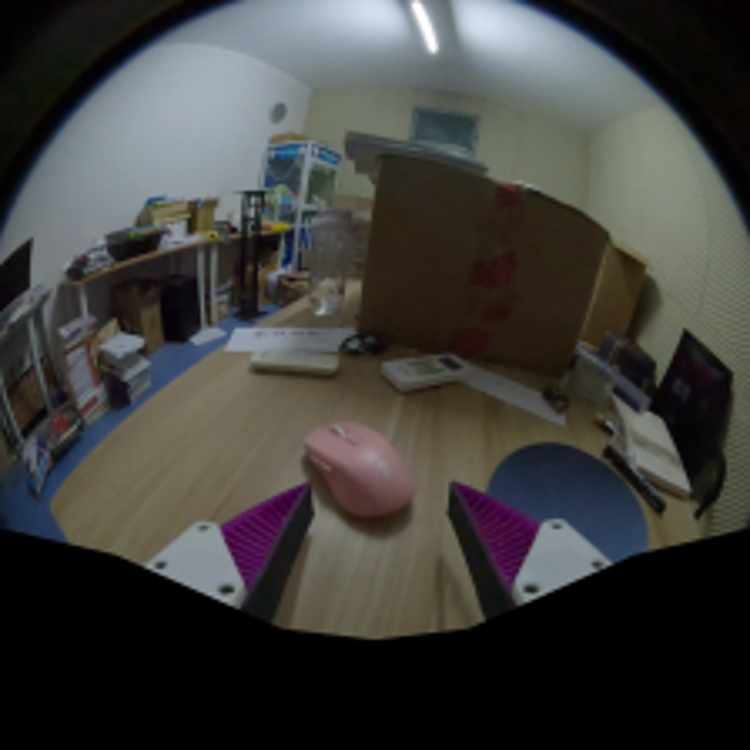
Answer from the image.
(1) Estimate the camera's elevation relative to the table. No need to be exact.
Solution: The camera is at 20cm.
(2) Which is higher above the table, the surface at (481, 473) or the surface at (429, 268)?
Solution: The surface at (429, 268) is higher.
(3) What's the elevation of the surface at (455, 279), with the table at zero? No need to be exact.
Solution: It's 13cm up.
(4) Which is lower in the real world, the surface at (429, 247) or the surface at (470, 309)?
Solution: The surface at (470, 309) is lower.
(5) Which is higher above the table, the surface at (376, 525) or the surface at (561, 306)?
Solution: It's the surface at (561, 306).
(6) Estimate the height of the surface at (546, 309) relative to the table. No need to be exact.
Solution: Its height is 12cm.
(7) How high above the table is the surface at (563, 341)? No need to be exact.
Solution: It's 7cm up.
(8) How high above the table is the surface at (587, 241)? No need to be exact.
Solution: It's 27cm up.
